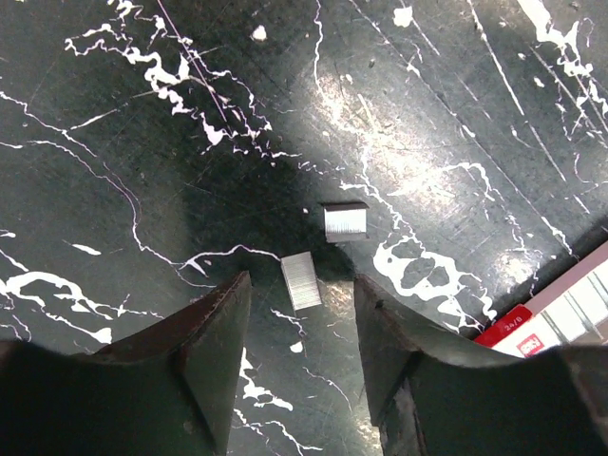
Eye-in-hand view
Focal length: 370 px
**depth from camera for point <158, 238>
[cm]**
14.3 cm

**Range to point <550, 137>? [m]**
0.143 m

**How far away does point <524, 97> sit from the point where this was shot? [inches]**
5.4 in

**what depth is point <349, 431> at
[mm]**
186 mm

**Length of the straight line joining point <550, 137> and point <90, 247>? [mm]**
184 mm

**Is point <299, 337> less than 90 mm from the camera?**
No

